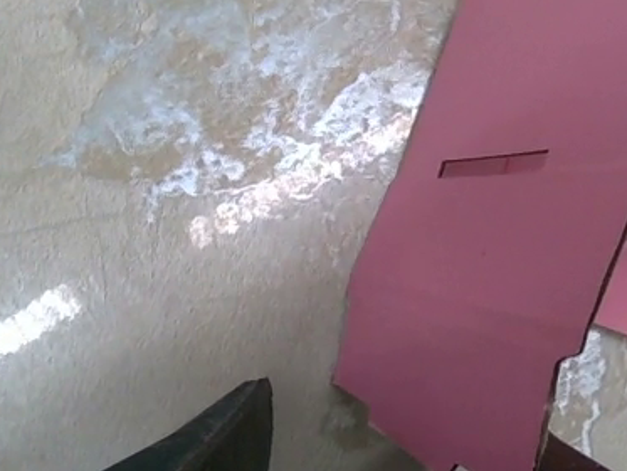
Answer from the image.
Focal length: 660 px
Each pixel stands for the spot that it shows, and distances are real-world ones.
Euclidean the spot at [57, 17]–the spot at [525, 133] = 4.2 inches.
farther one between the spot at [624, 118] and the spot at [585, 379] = The spot at [585, 379].
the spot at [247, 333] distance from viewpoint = 6.1 inches.
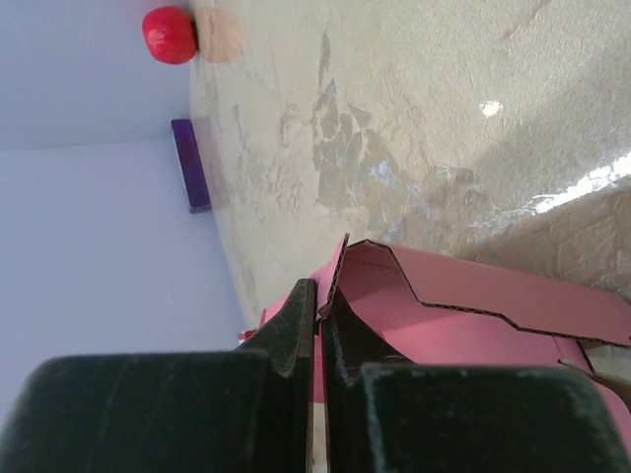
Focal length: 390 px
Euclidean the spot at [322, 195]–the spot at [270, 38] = 5.6 inches.
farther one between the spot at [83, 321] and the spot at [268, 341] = The spot at [83, 321].
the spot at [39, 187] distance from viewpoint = 28.7 inches.
